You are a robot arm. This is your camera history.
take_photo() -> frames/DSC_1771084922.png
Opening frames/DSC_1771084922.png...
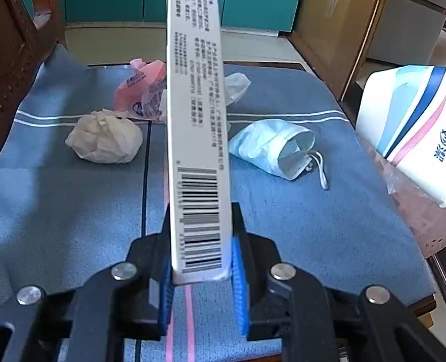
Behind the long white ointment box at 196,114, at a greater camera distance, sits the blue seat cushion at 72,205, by 160 mm.
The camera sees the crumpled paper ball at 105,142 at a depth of 275 mm.
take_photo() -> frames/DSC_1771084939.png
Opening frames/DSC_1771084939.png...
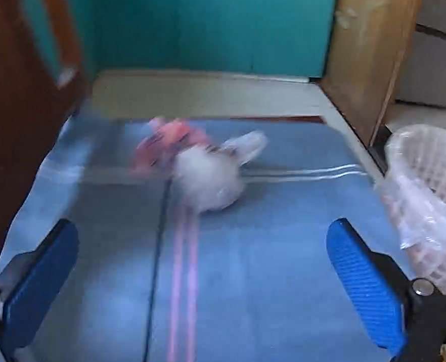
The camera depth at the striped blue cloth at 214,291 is 269 mm.
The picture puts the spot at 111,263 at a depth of 280 mm.
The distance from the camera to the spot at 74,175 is 365 mm.
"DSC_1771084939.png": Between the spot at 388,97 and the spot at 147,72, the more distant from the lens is the spot at 147,72.
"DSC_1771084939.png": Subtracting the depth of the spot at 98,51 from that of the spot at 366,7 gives -302 mm.
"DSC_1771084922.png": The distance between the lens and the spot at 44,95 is 344 mm.
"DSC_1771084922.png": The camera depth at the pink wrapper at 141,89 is 315 mm.
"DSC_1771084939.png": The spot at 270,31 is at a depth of 1479 mm.
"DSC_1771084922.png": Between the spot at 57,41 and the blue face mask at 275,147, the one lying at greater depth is the spot at 57,41.
